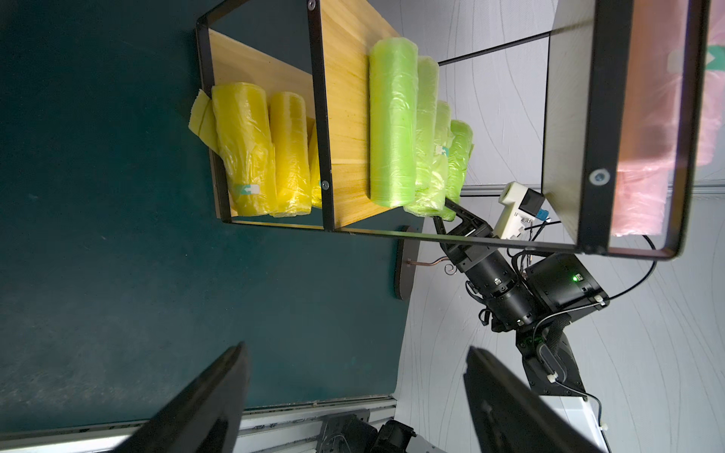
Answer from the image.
Lining my fingers up with the yellow roll seen at (x=238, y=99) takes a sideways move of 119 millimetres to the left.
Taken left-right from the claw, the lime green roll seen at (x=461, y=147) is located 151 millimetres to the right.
The vertical component of the lime green roll seen at (x=461, y=147)'s offset from the gripper axis, in the wrist image, is 7 millimetres up.
The distance from the camera to the lime green roll seen at (x=461, y=147) is 372 millimetres.
The up/down offset of the yellow roll seen at (x=238, y=99) from the tool axis, in the gripper frame, is 72 millimetres up.
